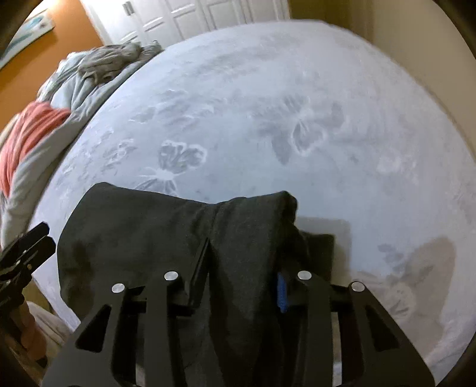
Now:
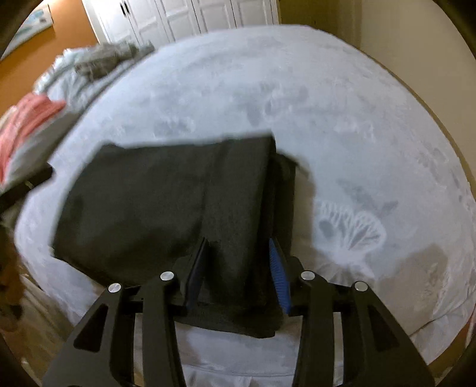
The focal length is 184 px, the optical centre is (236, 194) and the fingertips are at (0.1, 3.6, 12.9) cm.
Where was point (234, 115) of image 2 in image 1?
[255, 142]
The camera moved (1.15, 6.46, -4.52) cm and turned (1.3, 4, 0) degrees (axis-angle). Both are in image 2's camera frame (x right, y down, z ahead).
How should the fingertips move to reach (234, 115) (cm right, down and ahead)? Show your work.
Same point in image 1: (255, 142)
Lens distortion: too large to triangulate
Depth by eye ≈ 26.9 cm
Right of the camera ≈ -0.4 cm
Down from the camera ≈ -12.3 cm
From the fingertips = (right, down, depth) - fingertips = (-0.4, -12.3, 26.9) - (0.1, 3.6, 12.9) = (-0.5, -15.9, 14.0) cm
Between the fingers? no
